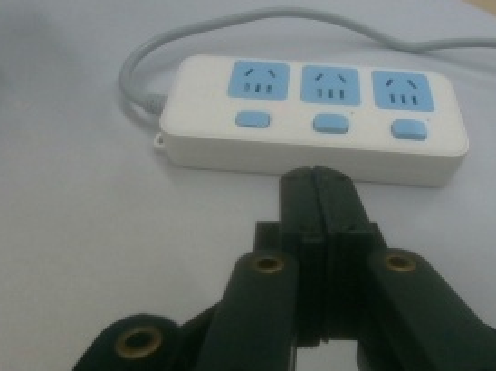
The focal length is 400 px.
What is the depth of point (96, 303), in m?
0.180
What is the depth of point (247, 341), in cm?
5.5
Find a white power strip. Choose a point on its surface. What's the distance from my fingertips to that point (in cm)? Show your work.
Where the fingertips would meet: pixel (307, 196), depth: about 11.2 cm
White power strip: pixel (272, 116), depth: about 21.8 cm
Ahead = object depth - fingertip depth = 21.8 - 11.2 = 10.6 cm
Right of the fingertips: about -1.1 cm
Down from the fingertips: about -3.8 cm
Distance = sqrt(ahead^2 + right^2 + down^2) = sqrt(10.6^2 + (-1.1)^2 + (-3.8)^2) = 11.3 cm
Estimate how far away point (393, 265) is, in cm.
7.5
